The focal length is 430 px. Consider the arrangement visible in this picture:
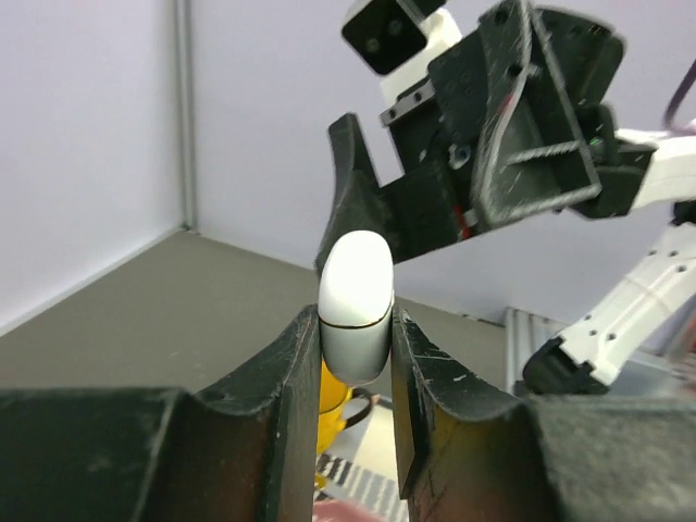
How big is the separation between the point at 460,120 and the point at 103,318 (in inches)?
25.44

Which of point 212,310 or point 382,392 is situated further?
point 212,310

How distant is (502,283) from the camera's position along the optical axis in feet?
2.733

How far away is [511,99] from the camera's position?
176mm

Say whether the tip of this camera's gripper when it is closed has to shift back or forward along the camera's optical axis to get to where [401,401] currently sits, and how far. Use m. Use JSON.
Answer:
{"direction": "back", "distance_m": 0.047}

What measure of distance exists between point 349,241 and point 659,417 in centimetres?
11.5

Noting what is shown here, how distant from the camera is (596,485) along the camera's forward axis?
30 mm

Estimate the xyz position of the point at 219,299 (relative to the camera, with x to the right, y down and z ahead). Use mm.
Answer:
(-237, 67, 748)

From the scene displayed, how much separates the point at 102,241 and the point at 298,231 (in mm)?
372

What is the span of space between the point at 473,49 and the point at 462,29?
0.515m

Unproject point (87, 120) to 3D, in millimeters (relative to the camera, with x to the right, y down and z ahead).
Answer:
(-427, -227, 675)

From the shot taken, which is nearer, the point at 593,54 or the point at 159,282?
the point at 593,54

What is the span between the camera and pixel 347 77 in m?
0.744

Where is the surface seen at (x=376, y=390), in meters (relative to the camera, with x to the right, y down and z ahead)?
(0.033, 0.186, 0.611)

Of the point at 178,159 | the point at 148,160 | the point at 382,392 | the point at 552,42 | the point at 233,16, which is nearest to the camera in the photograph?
the point at 552,42

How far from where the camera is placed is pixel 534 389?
1.713ft

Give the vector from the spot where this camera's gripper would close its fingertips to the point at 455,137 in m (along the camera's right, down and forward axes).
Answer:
(0.056, -0.089, 0.089)

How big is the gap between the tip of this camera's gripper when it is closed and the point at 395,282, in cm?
76.5

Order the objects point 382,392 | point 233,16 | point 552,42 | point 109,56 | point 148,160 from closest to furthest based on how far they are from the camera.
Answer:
point 552,42 → point 382,392 → point 109,56 → point 233,16 → point 148,160

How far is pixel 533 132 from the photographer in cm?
19.6

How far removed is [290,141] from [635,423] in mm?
848

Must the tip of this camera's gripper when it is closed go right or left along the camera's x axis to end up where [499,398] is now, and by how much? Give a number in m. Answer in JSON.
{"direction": "right", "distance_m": 0.024}

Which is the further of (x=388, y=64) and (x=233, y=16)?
(x=233, y=16)

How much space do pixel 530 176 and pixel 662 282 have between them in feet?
1.285

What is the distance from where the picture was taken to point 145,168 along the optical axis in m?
0.825

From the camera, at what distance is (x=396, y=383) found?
0.379ft

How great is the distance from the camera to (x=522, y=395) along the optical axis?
0.608 m
